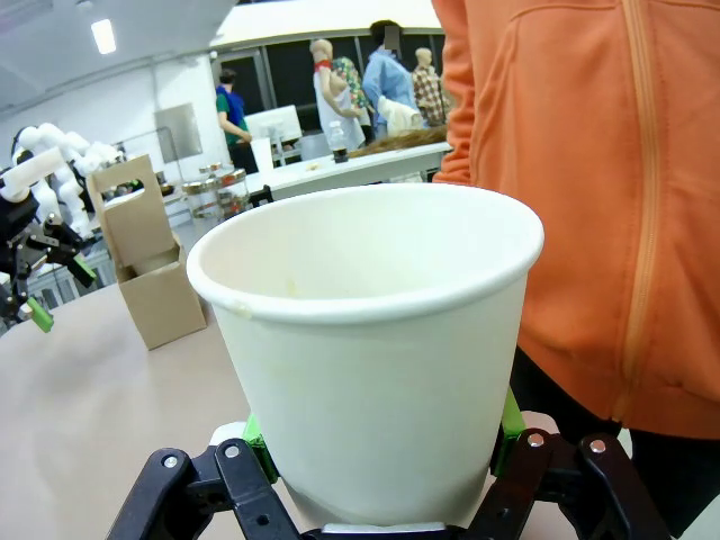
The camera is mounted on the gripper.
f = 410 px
* **depth excess of the point at (191, 124) over the point at (387, 55):** 3.1 metres
* **which farther the point at (406, 450) vs the point at (206, 158):** the point at (206, 158)
* **range to the point at (536, 504):** 0.2 metres
